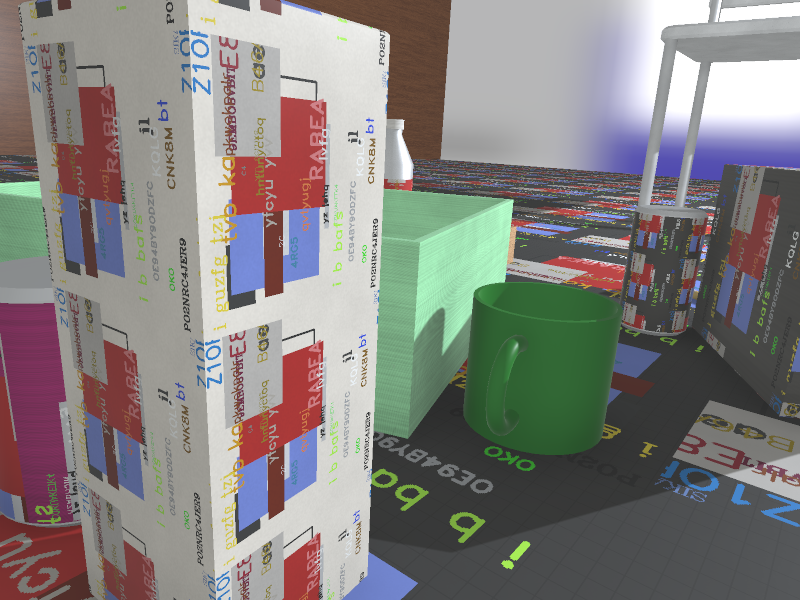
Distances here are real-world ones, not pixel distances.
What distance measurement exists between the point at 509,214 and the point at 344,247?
0.417 metres

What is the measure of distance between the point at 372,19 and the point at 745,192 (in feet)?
15.210

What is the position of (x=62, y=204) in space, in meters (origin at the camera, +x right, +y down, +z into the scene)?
(-0.101, -0.028, 0.168)

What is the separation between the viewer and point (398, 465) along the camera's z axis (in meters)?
0.312

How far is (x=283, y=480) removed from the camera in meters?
0.176

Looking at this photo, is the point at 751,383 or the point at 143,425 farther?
the point at 751,383

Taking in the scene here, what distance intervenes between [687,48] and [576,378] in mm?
1435

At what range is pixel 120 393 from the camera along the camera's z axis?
0.559ft

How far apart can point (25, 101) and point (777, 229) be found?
336.3 centimetres

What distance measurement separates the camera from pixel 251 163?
0.141 m

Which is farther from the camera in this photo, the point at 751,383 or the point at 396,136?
the point at 396,136

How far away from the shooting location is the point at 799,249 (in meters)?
0.391

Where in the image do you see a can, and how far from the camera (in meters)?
(662, 268), 0.536 meters

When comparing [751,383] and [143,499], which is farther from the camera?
[751,383]

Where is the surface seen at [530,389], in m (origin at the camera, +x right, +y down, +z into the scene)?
(0.075, 0.051, 0.322)

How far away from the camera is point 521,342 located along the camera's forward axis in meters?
0.306

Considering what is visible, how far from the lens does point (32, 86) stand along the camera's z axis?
0.164m

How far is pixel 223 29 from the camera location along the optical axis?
128 mm
